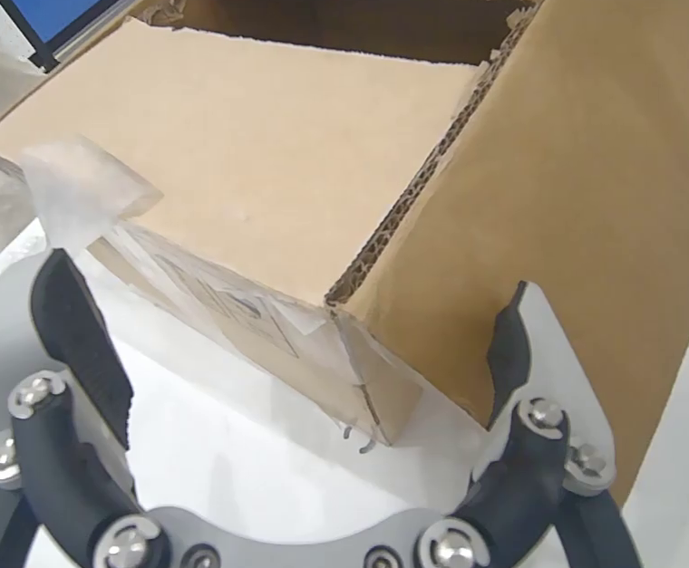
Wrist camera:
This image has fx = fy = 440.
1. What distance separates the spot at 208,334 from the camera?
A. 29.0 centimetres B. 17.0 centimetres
A.
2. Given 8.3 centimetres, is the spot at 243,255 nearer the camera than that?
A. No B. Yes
A.
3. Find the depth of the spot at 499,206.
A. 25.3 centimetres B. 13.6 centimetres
B.
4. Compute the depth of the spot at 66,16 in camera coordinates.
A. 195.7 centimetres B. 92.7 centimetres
A.
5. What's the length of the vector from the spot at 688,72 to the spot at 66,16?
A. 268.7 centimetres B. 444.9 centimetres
A.
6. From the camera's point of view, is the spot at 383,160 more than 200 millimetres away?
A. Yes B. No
B.
